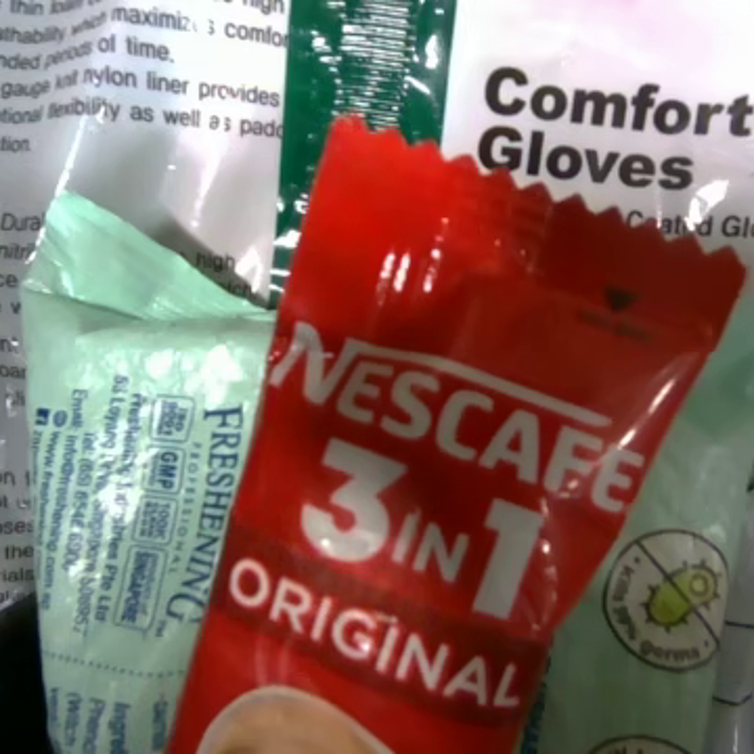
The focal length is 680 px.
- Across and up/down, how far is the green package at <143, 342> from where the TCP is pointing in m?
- 0.030 m left, 0.045 m up.
